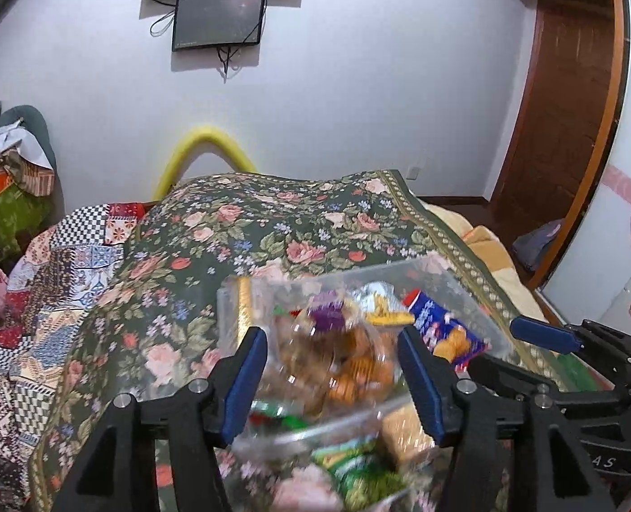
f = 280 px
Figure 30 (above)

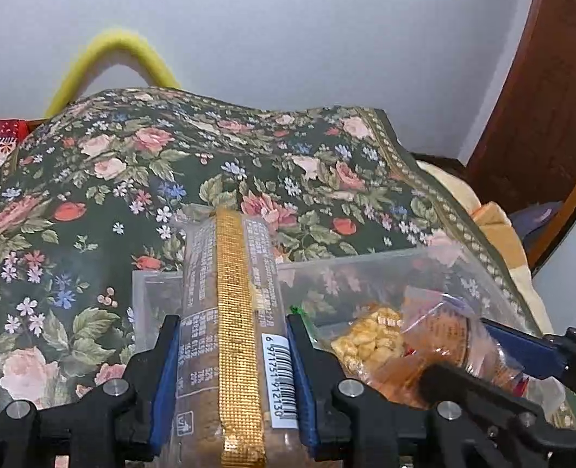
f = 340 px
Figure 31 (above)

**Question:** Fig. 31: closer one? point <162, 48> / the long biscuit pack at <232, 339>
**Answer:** long biscuit pack at <232, 339>

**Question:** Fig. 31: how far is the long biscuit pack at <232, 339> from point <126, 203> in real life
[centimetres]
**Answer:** 21.8

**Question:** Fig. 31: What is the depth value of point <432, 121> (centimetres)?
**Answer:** 180.8

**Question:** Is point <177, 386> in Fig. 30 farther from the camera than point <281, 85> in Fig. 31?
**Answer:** No

